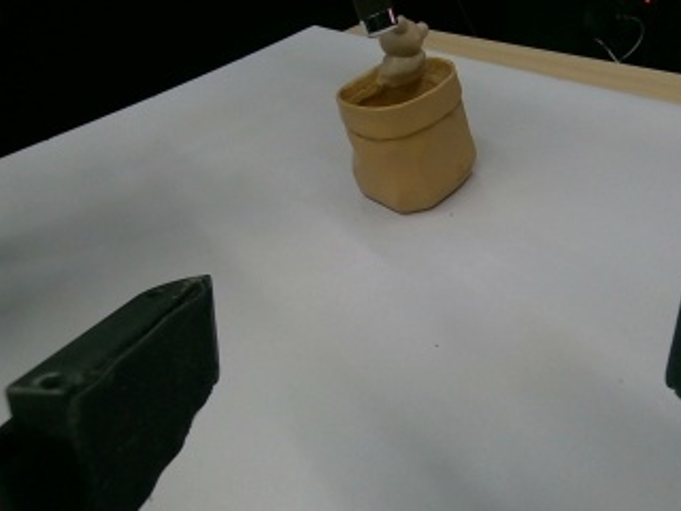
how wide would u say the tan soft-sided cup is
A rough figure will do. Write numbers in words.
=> three inches
